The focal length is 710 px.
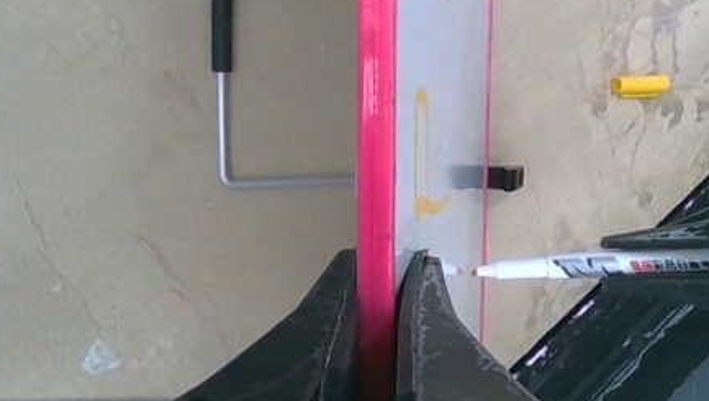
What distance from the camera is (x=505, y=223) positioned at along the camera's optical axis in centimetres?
43.5

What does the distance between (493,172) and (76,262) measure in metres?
0.227

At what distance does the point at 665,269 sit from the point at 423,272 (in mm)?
168

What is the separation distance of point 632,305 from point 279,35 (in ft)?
1.011

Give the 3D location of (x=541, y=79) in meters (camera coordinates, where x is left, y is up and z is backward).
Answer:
(-0.117, 0.076, -0.427)

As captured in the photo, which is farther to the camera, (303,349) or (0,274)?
(0,274)

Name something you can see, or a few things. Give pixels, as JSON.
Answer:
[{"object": "wire stand", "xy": [223, 22]}]

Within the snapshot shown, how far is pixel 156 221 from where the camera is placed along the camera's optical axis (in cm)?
35.8

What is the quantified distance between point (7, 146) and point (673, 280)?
11.36 inches

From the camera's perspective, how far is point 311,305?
111 mm

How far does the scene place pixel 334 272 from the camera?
5.04 inches

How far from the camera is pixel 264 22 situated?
0.359m

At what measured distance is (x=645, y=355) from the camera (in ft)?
1.615

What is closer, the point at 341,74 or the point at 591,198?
the point at 341,74

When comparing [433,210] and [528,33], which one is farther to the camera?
[528,33]

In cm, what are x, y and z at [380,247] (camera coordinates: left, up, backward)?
(-0.4, -0.7, -11.2)

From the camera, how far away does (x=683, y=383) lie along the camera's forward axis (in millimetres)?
511

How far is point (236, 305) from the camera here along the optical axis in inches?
15.00
